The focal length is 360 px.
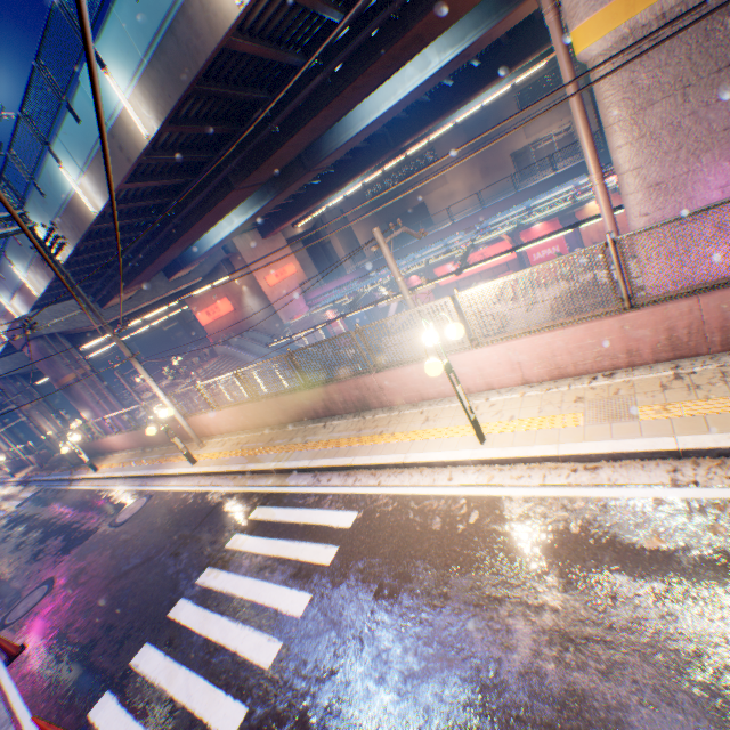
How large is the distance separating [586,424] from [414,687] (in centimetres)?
417

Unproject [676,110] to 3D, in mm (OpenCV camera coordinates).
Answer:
(4701, -3841, 5500)

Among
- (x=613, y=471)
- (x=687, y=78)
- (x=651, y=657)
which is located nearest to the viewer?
(x=651, y=657)

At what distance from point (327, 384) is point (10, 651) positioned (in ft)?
30.1

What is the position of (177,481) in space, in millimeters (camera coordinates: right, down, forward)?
(-6538, 4074, 12719)

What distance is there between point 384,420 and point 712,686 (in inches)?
255

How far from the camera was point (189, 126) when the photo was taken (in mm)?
11641

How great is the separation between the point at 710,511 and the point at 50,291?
2807cm

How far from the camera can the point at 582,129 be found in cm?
638

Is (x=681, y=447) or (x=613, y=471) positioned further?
(x=613, y=471)

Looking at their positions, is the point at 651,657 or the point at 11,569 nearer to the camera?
the point at 651,657

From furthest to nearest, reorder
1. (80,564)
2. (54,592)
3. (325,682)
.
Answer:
(80,564) → (54,592) → (325,682)

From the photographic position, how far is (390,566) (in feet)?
17.6

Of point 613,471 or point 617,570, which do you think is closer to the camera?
point 617,570

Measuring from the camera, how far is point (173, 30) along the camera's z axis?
29.6 ft

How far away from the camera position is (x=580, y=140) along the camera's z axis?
21.3 feet

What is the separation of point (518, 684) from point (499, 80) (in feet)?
96.7

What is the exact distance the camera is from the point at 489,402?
735 cm

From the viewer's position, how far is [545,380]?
6961 millimetres

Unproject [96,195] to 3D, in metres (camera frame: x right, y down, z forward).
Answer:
(-10.04, -6.33, 13.65)

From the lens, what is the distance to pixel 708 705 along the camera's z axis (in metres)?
2.82

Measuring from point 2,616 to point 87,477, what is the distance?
10.4 meters

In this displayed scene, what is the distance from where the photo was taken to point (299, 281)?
39.6 m
